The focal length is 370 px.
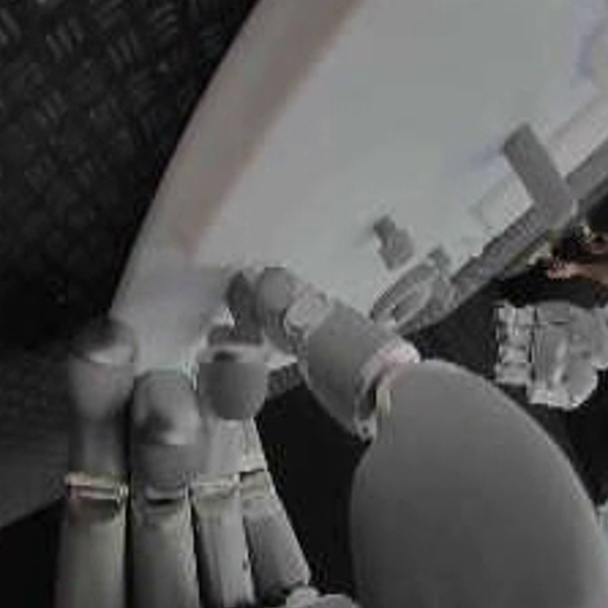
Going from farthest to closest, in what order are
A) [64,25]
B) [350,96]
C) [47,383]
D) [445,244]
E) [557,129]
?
1. [445,244]
2. [557,129]
3. [47,383]
4. [350,96]
5. [64,25]

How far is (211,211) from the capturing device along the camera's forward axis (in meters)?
0.085

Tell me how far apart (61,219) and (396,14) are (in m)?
0.083

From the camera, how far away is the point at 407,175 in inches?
4.77

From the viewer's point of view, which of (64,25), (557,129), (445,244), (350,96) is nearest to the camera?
(64,25)

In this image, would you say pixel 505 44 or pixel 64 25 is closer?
pixel 64 25

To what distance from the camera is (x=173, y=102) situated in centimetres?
7.9

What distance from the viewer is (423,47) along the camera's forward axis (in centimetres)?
7.6

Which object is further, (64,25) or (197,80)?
(197,80)

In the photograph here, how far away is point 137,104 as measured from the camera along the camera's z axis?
0.073 metres

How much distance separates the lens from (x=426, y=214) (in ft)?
0.538

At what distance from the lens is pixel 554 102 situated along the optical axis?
0.152 meters

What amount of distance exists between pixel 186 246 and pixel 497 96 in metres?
0.106

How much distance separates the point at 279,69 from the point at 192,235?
0.038 meters

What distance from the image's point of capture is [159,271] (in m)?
0.105

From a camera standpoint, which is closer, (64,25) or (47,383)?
(64,25)

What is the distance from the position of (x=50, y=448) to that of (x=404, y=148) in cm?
18.0

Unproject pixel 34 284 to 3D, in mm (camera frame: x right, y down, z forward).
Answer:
(-73, -7, 86)

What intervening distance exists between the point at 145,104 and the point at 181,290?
0.055 meters

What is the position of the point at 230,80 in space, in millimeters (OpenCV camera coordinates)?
(-16, -39, 76)

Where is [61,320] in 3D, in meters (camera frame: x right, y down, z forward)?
(-0.076, 0.001, 0.102)

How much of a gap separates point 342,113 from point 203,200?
1.40 inches

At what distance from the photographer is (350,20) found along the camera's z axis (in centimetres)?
6.3
